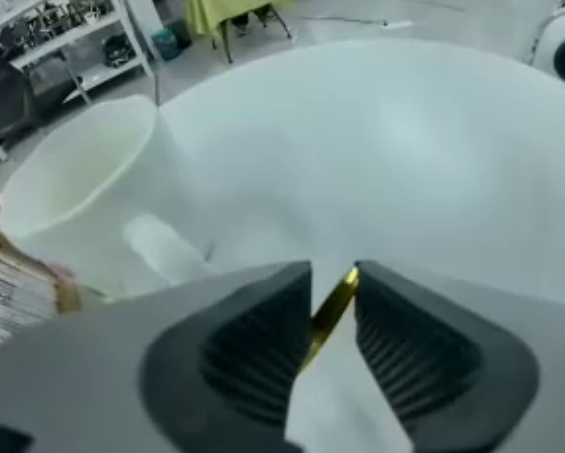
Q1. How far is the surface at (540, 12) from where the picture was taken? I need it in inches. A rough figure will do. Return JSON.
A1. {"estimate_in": 48}

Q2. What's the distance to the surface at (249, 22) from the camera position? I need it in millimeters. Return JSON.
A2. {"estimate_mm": 2470}

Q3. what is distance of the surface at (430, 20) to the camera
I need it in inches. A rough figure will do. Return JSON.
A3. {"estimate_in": 61}

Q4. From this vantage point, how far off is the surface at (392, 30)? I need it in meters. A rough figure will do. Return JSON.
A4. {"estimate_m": 1.59}

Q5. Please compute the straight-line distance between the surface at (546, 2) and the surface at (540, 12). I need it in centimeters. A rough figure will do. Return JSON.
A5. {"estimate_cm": 29}

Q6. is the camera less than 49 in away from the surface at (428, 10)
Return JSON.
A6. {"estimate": false}

